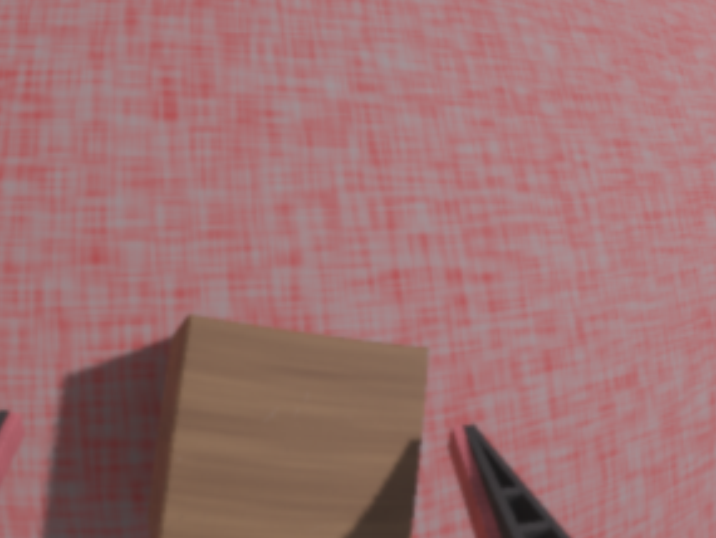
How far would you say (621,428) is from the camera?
0.710 feet

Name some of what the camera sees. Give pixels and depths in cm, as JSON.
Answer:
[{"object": "cube", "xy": [287, 456], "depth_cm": 11.9}]

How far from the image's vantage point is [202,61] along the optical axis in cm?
18.5

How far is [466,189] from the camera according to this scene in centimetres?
21.1

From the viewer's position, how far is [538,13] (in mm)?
247

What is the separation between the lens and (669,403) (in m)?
0.23
